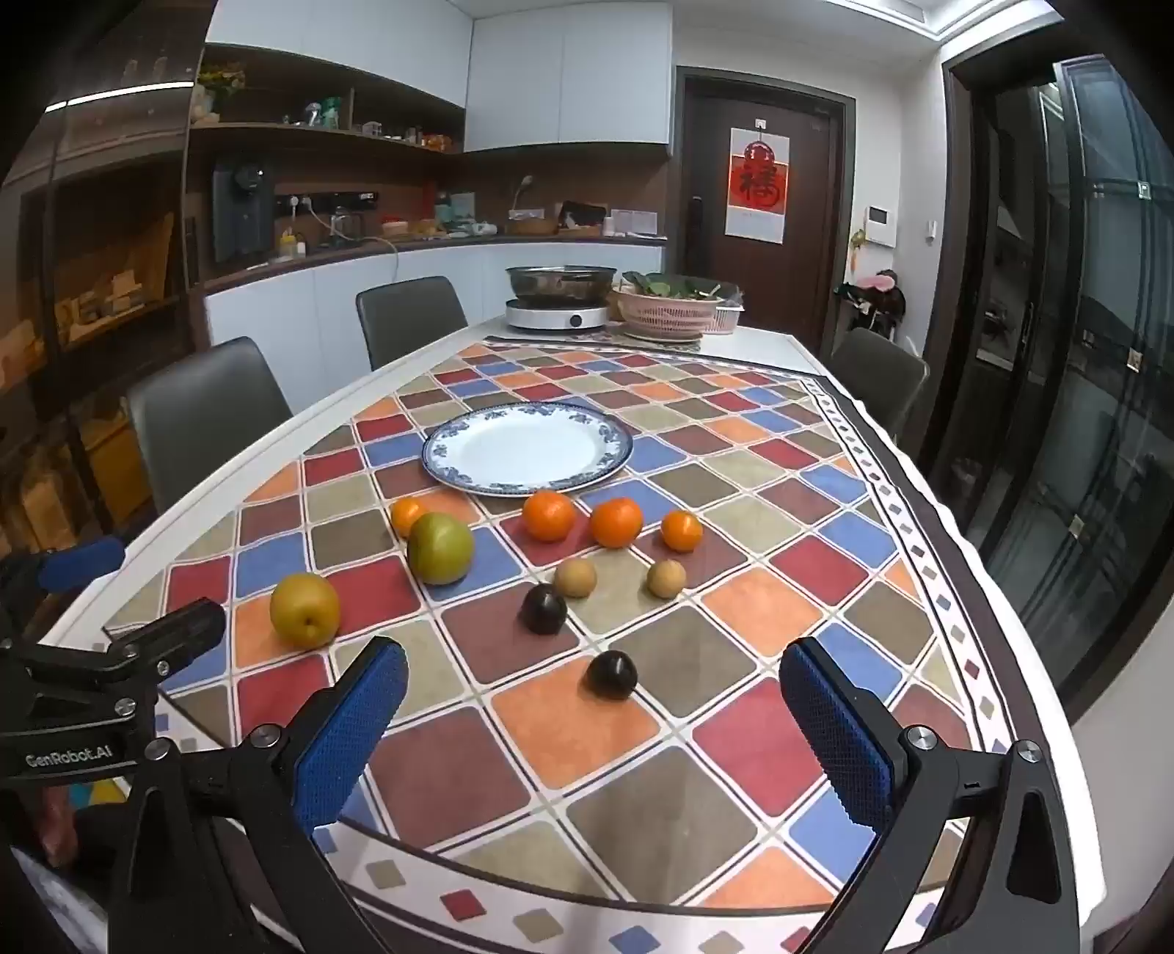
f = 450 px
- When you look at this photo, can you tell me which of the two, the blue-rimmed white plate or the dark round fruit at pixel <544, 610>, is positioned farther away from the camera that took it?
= blue-rimmed white plate
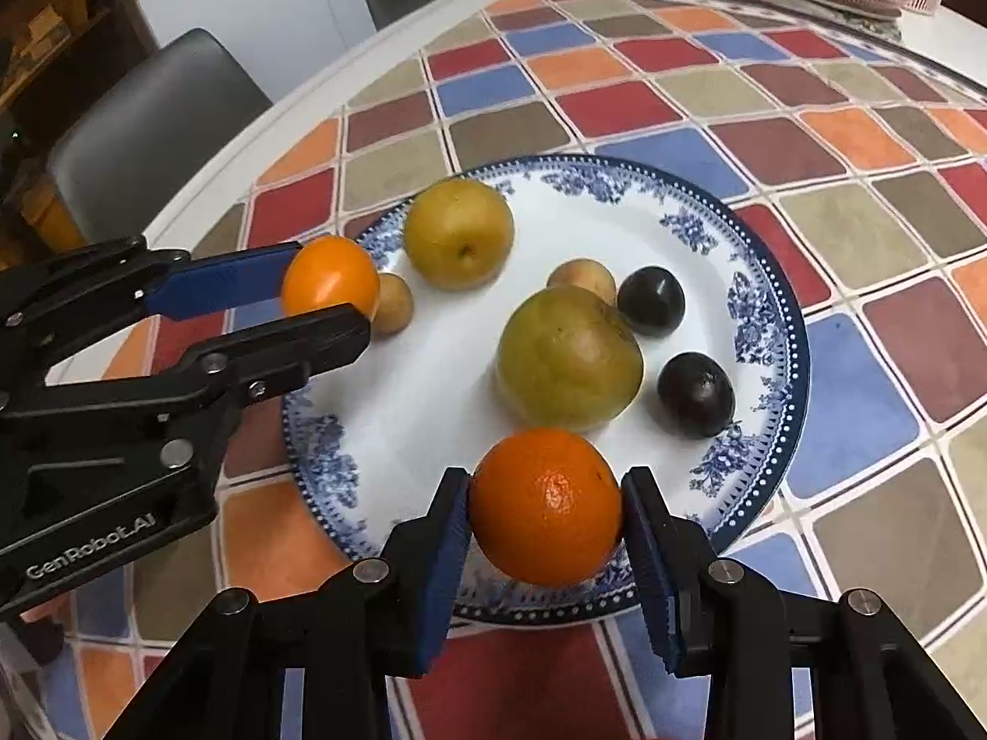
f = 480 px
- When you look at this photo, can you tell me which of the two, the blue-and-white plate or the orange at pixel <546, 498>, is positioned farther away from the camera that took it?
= blue-and-white plate
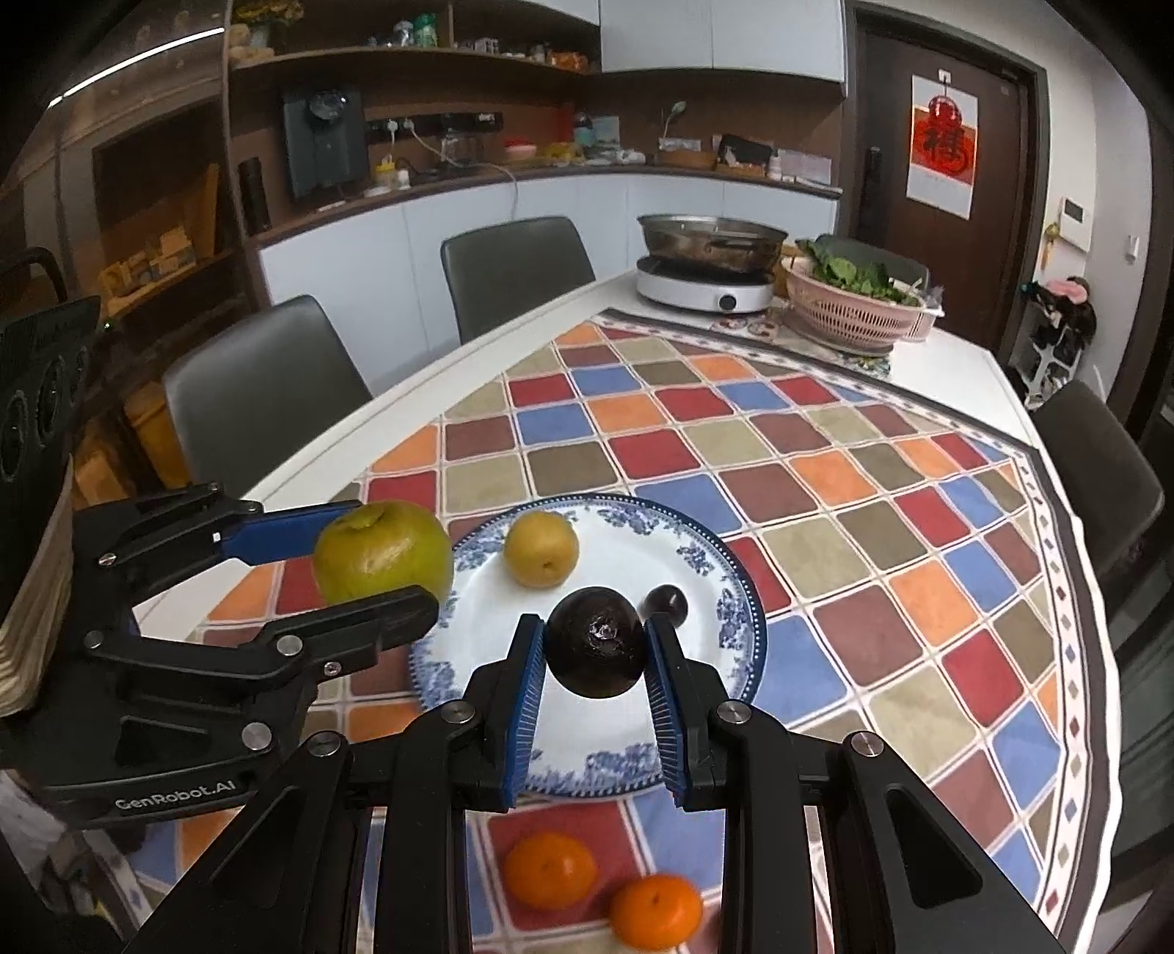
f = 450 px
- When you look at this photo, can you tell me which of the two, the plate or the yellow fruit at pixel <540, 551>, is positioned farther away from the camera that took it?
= yellow fruit
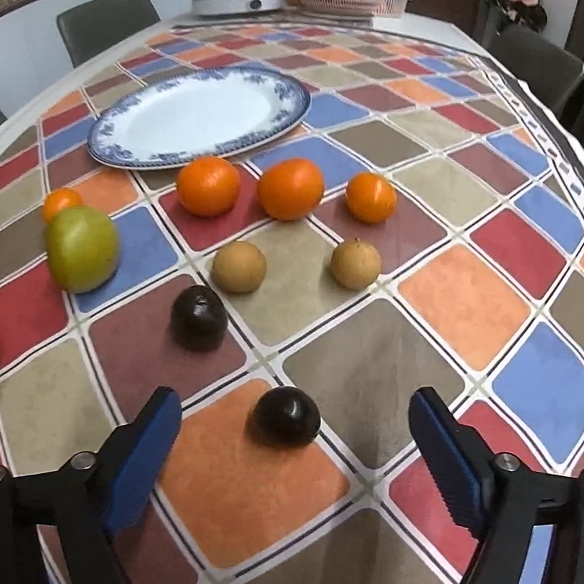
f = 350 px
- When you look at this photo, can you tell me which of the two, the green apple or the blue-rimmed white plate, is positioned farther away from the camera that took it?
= blue-rimmed white plate
